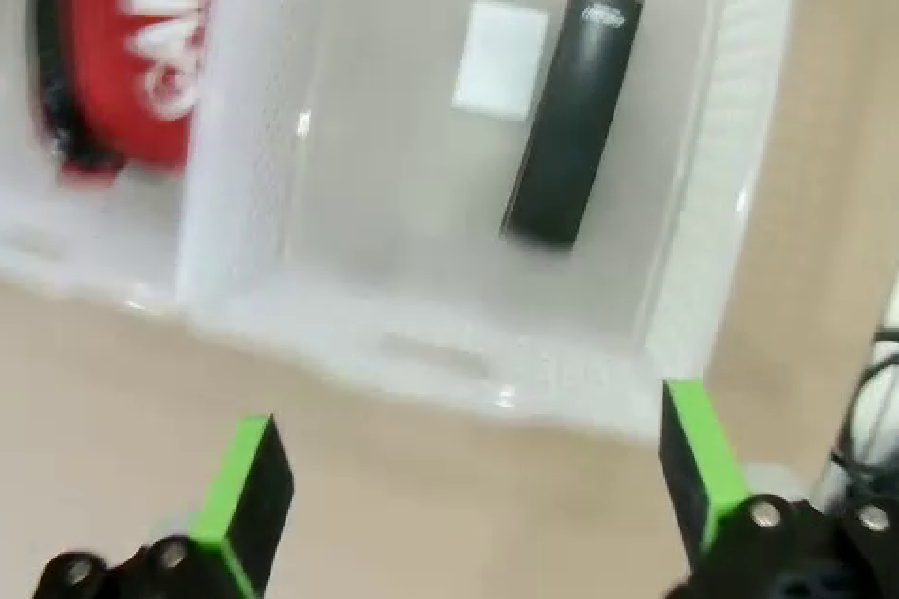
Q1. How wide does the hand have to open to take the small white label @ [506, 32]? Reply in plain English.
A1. The small white label @ [506, 32]: about 3.6 cm.

